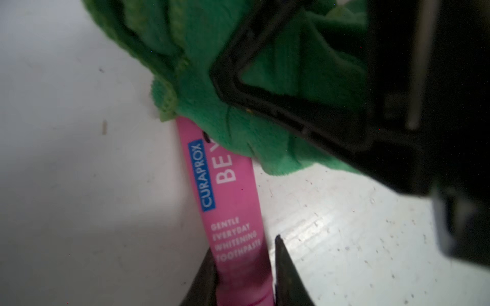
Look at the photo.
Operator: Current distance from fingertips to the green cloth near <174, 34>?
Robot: 9.9 cm.
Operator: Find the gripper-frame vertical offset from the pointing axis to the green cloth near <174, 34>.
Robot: 9.5 cm up.
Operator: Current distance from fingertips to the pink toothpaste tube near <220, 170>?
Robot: 4.4 cm.
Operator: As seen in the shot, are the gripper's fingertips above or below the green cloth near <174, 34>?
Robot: Below.
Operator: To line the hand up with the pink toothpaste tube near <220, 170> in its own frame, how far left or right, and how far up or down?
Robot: 1.2 cm to the left, 4.1 cm up.
